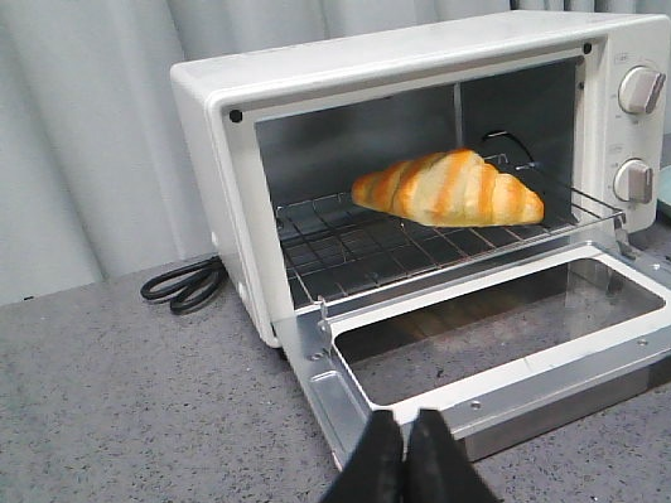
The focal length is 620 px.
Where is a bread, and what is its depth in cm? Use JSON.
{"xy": [449, 188], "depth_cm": 44.8}
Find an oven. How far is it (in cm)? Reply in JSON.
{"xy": [511, 328], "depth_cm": 47.7}
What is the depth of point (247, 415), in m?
0.42
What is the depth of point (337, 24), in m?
0.67
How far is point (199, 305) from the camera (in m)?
0.56
